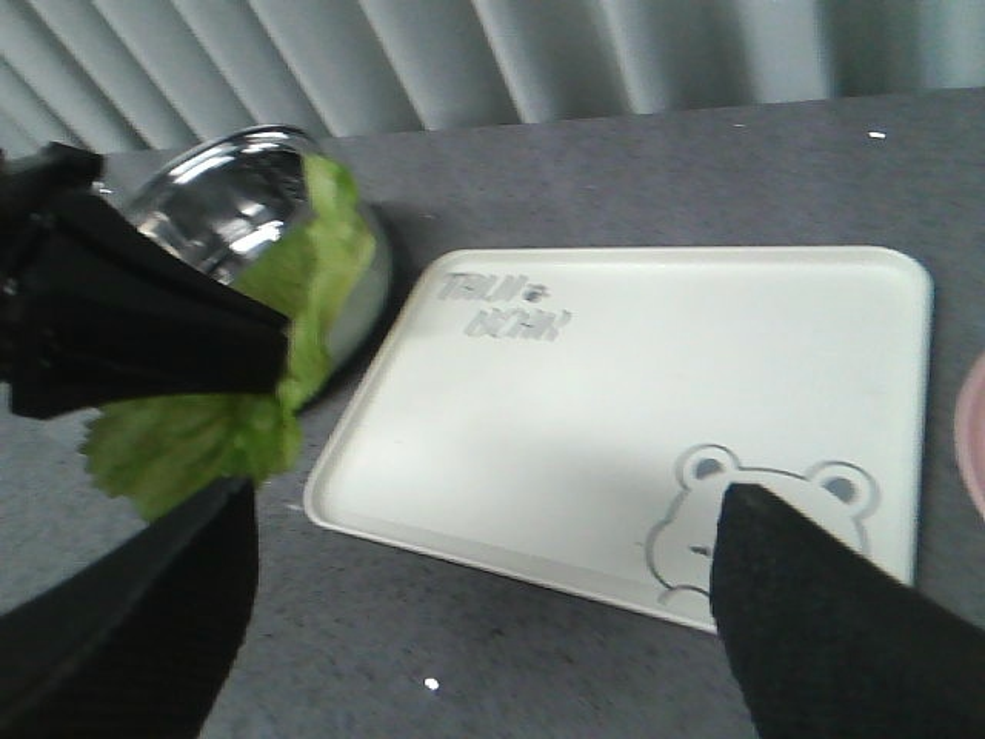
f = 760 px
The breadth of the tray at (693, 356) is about 38 centimetres.
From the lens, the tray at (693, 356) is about 50 centimetres away.
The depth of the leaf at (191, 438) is 25 centimetres.
